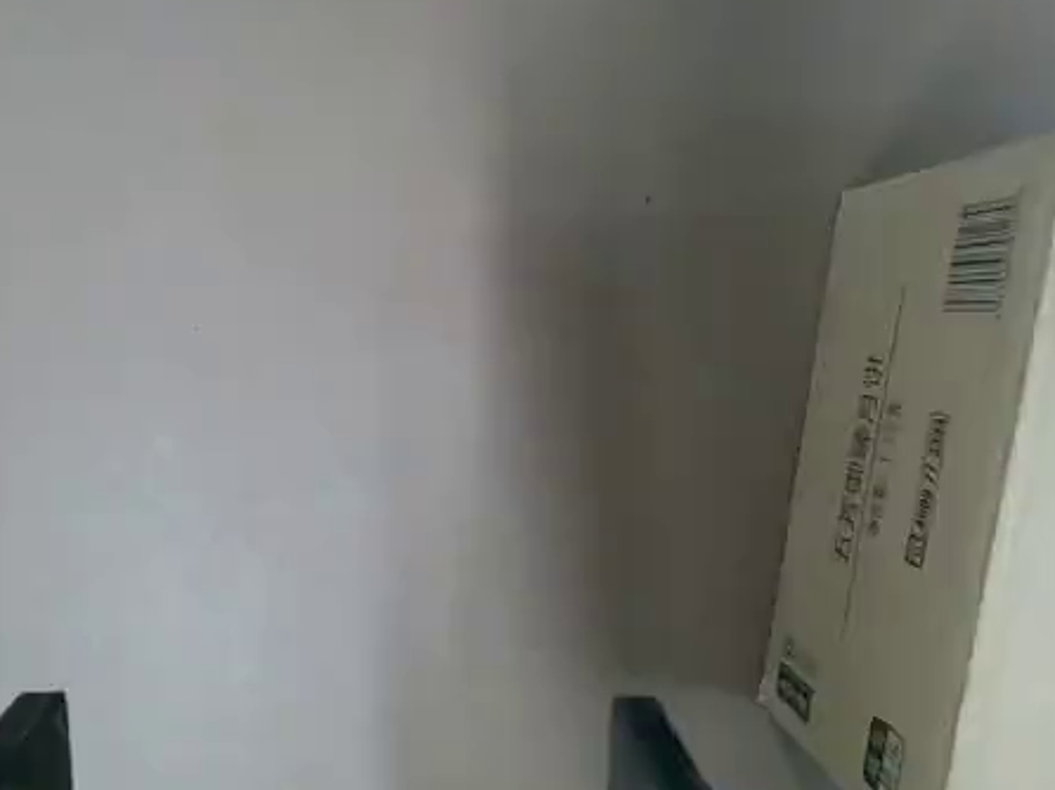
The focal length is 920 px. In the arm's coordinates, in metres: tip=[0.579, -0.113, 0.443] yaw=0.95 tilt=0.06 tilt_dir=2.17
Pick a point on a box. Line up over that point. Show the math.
Box: pixel (961, 646)
Going straight down, the gripper lands at: (379, 442)
Gap right in the picture ≈ 0.266 m
Gap up in the picture ≈ -0.075 m
Picture right, in the arm's axes = (cos(yaw), sin(yaw)) = (cos(0.95), sin(0.95)) = (0.582, 0.813)
Picture up, in the arm's axes = (-sin(yaw), cos(yaw)) = (-0.813, 0.582)
Move = gap right × picture right + gap up × picture up = 0.266 × (0.582, 0.813) + (-0.075) × (-0.813, 0.582) = (0.216, 0.173) m
Target = tip + move = (0.579, -0.113) + (0.216, 0.173) = (0.795, 0.060) m
Length of the move = √(0.216² + 0.173²) = 0.277 m
Lined up before moving (within 0.02 m)? 0.277 ≥ 0.02, so no
